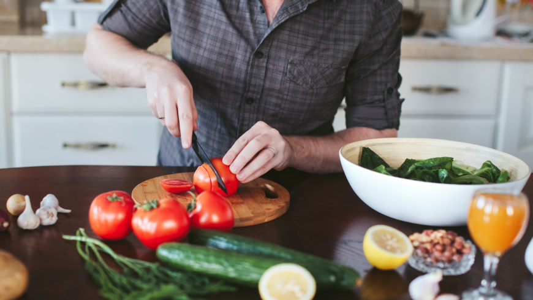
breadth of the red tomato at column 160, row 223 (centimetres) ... 7.7
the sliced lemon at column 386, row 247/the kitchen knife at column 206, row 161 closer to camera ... sliced lemon
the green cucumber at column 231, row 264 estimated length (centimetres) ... 24.5
